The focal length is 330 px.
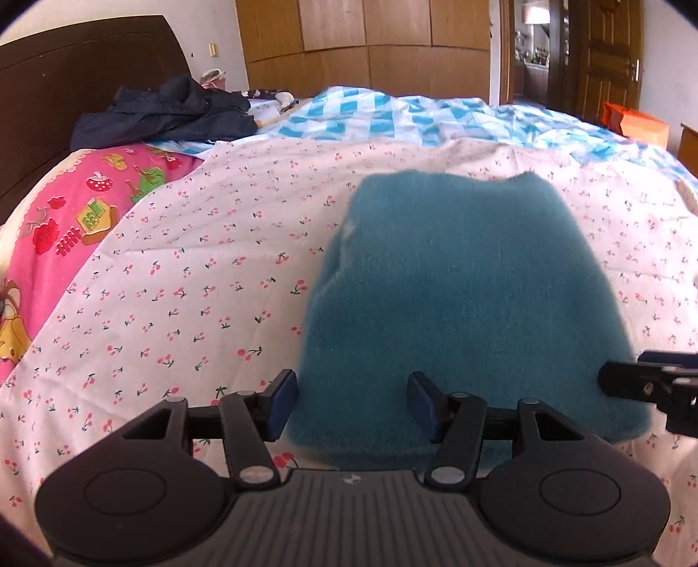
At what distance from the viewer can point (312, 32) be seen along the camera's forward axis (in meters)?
1.56

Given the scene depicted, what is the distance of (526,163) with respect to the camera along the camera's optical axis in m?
0.42

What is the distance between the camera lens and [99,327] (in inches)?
10.42

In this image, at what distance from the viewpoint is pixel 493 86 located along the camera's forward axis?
1.80 m

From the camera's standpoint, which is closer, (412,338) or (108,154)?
(412,338)

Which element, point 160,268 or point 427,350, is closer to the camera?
point 427,350

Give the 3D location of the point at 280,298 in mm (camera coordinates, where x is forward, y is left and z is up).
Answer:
(263, 58, 3)

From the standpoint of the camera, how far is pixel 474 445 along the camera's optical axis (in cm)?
7.0

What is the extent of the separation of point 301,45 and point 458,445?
235.7cm

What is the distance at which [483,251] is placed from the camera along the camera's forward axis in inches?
7.70

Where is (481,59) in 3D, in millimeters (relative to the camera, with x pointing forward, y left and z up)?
(1599, -868, 1636)

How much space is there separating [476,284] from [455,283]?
0.50 inches

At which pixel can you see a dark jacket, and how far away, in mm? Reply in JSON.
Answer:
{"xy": [170, 114], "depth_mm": 529}

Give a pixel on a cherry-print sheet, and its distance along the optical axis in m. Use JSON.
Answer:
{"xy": [183, 279], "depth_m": 0.305}

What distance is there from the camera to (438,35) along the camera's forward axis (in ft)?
4.97

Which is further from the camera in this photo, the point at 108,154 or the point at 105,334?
the point at 108,154

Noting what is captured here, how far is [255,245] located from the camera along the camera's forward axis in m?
0.32

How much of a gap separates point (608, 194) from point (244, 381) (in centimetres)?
53.5

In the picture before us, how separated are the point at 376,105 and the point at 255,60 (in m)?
1.56

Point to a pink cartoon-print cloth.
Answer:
[65,227]
